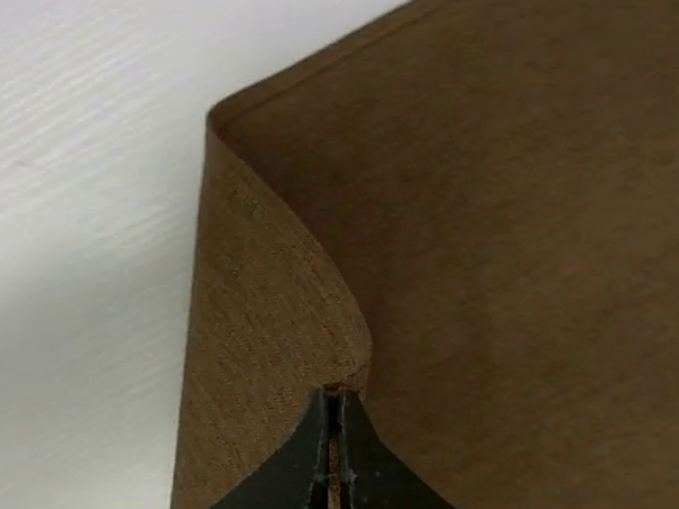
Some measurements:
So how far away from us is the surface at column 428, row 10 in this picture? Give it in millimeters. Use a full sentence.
From where the picture was taken, the surface at column 428, row 10 is about 274 mm away.
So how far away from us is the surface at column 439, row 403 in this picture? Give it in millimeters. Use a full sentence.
From where the picture was taken, the surface at column 439, row 403 is about 264 mm away.
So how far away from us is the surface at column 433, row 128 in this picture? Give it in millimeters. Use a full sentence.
From where the picture was taken, the surface at column 433, row 128 is about 271 mm away.
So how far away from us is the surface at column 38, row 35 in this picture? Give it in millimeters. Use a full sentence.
From where the picture was taken, the surface at column 38, row 35 is about 268 mm away.
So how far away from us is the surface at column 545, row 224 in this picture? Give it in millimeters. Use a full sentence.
From where the picture was taken, the surface at column 545, row 224 is about 269 mm away.
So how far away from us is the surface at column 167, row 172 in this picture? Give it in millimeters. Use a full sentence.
From where the picture was taken, the surface at column 167, row 172 is about 267 mm away.
